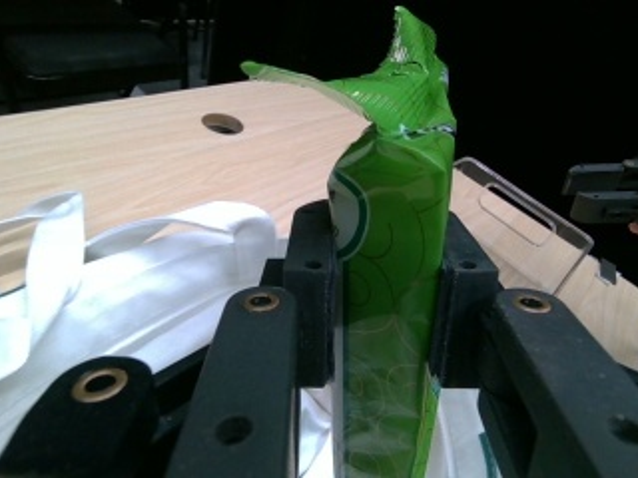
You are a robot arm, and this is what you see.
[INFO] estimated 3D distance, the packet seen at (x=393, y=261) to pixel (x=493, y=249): 432mm.
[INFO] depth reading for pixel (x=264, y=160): 494mm.
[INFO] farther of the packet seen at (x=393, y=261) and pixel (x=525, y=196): Pixel (x=525, y=196).
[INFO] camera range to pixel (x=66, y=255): 222mm.
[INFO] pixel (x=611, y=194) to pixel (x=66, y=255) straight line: 341mm.
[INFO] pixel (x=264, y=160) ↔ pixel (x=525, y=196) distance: 285mm.
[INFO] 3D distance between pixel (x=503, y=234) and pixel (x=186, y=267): 396mm.
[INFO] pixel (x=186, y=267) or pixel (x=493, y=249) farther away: Pixel (x=493, y=249).
